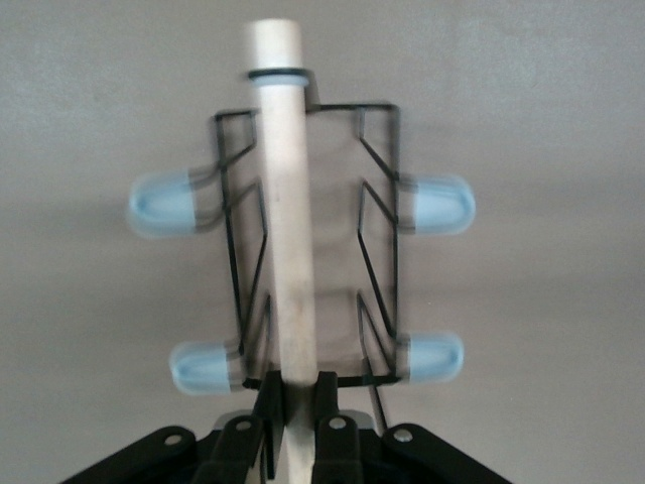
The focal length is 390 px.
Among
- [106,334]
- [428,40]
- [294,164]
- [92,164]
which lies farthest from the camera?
[106,334]

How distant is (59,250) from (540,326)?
403mm

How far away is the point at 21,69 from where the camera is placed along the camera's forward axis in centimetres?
27.3

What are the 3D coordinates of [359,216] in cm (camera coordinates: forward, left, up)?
(30.3, -2.6, 2.3)

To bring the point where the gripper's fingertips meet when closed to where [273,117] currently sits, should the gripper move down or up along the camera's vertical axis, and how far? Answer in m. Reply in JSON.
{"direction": "up", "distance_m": 0.101}

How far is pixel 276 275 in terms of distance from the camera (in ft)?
0.440

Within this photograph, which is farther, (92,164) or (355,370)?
(355,370)

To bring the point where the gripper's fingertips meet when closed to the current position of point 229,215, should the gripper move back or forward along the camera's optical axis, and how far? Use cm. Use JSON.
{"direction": "forward", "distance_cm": 13.9}

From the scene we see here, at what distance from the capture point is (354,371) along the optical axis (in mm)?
343

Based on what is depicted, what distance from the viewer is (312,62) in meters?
0.271

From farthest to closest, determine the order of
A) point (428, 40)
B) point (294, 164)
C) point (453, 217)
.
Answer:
point (428, 40) → point (453, 217) → point (294, 164)

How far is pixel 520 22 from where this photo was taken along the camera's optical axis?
0.867 feet

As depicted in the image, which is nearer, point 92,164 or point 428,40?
point 428,40

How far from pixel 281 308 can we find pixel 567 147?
265 mm

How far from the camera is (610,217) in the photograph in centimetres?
30.3

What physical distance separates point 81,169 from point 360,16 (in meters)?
0.232

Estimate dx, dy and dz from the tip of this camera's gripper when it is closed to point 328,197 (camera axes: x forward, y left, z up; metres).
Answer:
(0.135, -0.012, 0.100)

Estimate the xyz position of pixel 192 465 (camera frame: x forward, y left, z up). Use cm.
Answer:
(10.8, 3.7, -6.1)

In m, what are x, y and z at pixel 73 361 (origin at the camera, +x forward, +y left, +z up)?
(0.341, 0.223, -0.101)

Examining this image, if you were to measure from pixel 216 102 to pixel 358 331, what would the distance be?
0.212m

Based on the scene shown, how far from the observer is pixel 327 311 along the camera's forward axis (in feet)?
1.072

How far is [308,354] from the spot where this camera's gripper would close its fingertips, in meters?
0.033

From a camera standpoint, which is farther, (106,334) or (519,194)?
(106,334)

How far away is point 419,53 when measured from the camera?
270mm

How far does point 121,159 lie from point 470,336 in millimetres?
314

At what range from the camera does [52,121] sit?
28.3cm

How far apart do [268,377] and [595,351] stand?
0.318m
